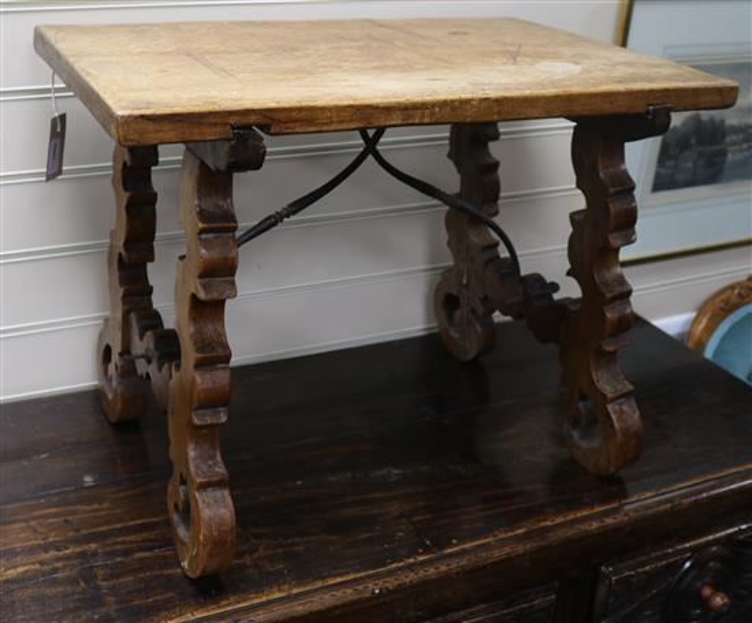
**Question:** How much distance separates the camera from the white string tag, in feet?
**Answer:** 5.6 ft

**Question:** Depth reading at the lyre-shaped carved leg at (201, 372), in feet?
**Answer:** 5.1 ft

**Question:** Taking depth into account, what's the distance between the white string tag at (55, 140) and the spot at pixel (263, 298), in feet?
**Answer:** 1.4 ft

